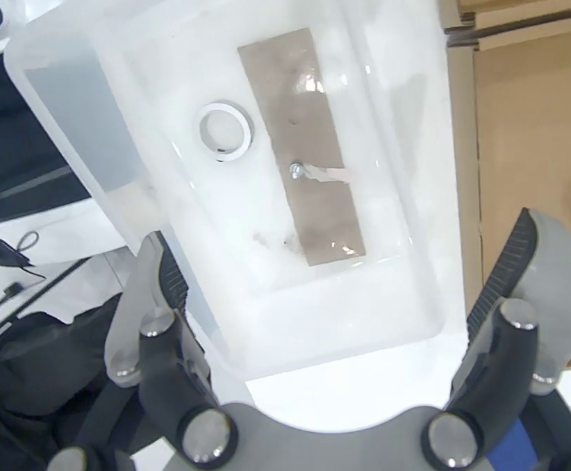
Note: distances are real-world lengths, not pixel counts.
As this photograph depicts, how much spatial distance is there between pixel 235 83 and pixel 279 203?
12.0cm

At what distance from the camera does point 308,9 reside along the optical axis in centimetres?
23.0

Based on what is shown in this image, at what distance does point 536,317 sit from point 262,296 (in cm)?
33.5

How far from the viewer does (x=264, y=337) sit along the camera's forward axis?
42.0 cm

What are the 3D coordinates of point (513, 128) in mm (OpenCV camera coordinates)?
(205, -96, 238)

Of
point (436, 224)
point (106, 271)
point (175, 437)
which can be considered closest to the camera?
point (175, 437)

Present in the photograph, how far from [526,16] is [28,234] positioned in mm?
1037

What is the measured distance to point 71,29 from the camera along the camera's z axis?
0.856 ft

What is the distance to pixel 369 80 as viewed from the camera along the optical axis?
0.250 m

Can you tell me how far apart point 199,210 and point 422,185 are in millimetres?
230

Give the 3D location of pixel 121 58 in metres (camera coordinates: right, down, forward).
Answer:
(-0.130, -0.147, 0.268)

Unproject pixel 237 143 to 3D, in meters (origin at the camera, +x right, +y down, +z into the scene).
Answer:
(-0.042, -0.088, 0.296)

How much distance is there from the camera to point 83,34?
26.2 cm

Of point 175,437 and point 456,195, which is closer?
point 175,437

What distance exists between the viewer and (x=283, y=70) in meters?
0.258

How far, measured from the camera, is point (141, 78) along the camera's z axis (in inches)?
10.82

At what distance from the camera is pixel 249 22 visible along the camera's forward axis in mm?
241

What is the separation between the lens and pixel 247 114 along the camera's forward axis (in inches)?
10.99

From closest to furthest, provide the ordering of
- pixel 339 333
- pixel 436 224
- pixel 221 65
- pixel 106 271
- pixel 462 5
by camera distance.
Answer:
pixel 462 5, pixel 221 65, pixel 436 224, pixel 339 333, pixel 106 271

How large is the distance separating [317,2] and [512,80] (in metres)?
0.176

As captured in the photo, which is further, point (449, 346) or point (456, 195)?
point (449, 346)

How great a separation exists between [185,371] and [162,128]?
0.267m

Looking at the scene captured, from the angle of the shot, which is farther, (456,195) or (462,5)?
(456,195)
